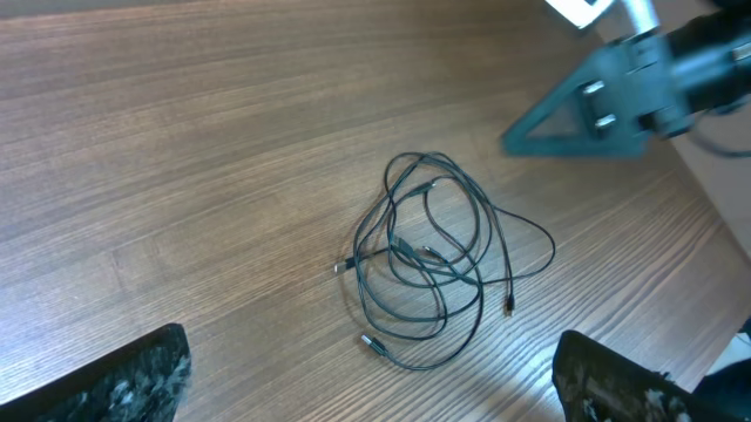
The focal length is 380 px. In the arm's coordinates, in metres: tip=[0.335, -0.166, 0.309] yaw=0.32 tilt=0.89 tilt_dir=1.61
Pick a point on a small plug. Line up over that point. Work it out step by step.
Small plug: pixel (371, 340)
Going straight down, the gripper lands at: (269, 360)
Gap right in the image ≈ 0.106 m
Gap up in the image ≈ 0.022 m
Image right, in the arm's axes = (cos(yaw), sin(yaw)) = (cos(0.32), sin(0.32)) = (0.949, 0.315)
Image up, in the arm's axes = (-sin(yaw), cos(yaw)) = (-0.315, 0.949)
Move = gap right × image right + gap up × image up = 0.106 × (0.949, 0.315) + 0.022 × (-0.315, 0.949) = (0.094, 0.054) m
Target = tip + move = (0.335, -0.166) + (0.094, 0.054) = (0.429, -0.112) m
Distance to move = √(0.094² + 0.054²) = 0.108 m
Already lined up (within 0.02 m)? 0.108 ≥ 0.02, so no
